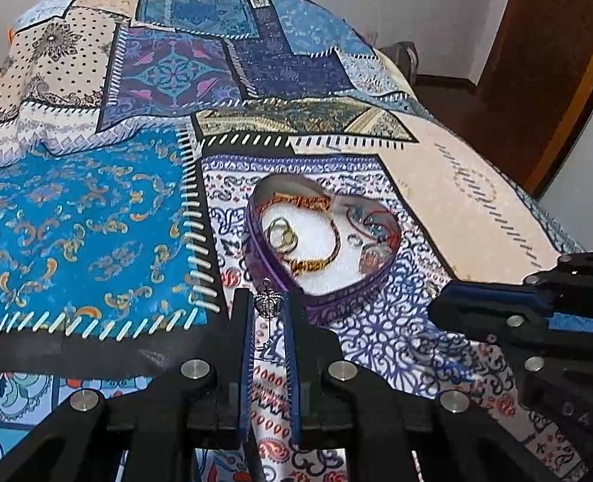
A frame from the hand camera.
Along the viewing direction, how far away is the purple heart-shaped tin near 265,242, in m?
Somewhere near 0.20 metres.

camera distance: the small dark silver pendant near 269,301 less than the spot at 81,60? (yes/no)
yes

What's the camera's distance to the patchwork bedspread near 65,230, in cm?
About 22 centimetres.

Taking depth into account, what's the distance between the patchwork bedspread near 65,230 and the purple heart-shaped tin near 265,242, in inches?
About 6 inches apart.

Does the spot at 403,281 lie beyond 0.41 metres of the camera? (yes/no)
no

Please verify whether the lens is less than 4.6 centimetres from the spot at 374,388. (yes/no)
no

